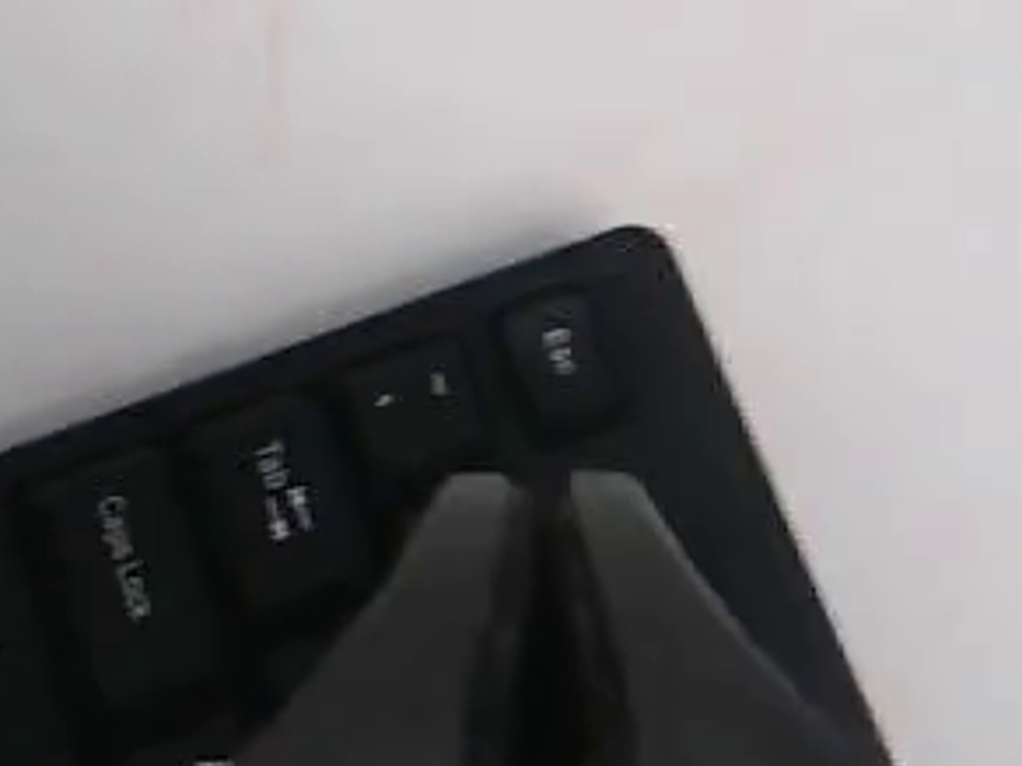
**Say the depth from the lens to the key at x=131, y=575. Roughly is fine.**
The camera is 20 cm from the key at x=131, y=575.

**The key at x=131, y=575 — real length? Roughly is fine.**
around 3 cm

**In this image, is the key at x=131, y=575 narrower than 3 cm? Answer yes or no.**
yes

